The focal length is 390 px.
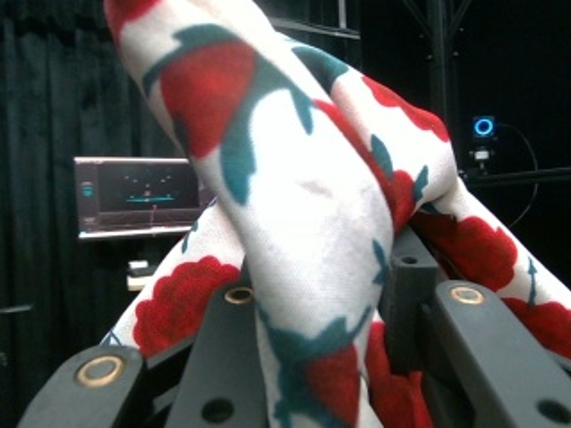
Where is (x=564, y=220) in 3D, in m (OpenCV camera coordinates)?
(0.829, 0.019, 1.125)

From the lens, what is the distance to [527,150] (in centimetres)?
122.6

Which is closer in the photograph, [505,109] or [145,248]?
[505,109]

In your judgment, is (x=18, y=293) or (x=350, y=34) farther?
(x=350, y=34)

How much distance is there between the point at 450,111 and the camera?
1.43 m

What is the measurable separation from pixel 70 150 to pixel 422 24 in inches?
61.39

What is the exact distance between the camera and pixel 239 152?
55 mm

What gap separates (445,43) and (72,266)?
1814mm

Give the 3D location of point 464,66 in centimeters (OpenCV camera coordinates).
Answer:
(66.3, -54.4, 141.0)

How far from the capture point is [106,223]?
160.3 cm

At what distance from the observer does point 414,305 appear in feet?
0.26

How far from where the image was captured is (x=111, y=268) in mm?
1782

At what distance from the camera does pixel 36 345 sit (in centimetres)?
169.6

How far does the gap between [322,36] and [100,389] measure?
232.2cm

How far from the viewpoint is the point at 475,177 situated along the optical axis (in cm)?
138.1

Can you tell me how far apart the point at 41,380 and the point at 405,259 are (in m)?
2.10

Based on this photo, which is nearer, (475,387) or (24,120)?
(475,387)

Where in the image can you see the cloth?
[307, 205]
